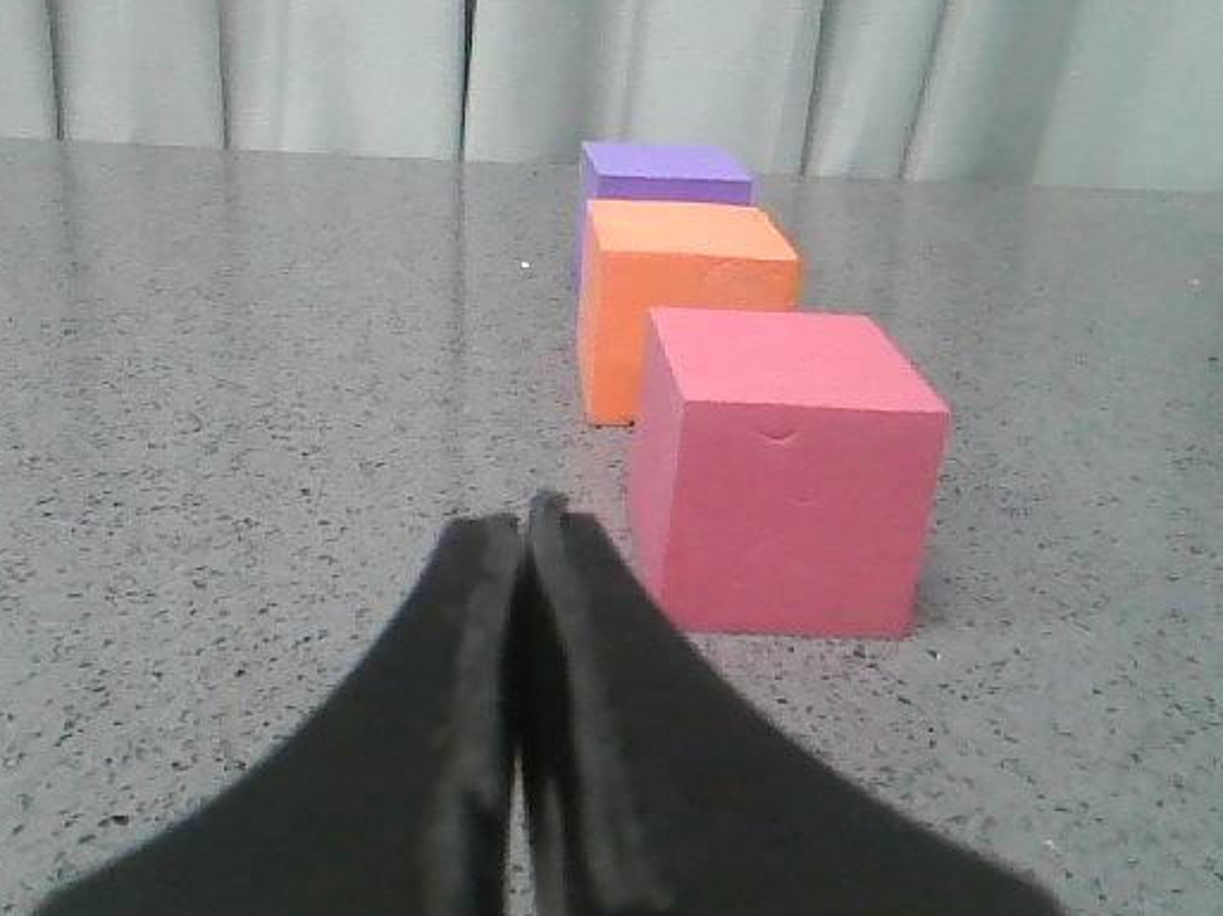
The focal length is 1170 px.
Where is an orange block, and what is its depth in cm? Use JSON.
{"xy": [656, 254], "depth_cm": 36.0}
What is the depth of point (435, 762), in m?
0.073
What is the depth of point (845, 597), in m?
0.275
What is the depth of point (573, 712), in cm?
8.4
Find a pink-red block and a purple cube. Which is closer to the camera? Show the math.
Pink-red block: at (790, 435), depth ~ 25.9 cm
Purple cube: at (616, 170), depth ~ 45.6 cm
Depths: 25.9 < 45.6
Closer to the camera: pink-red block
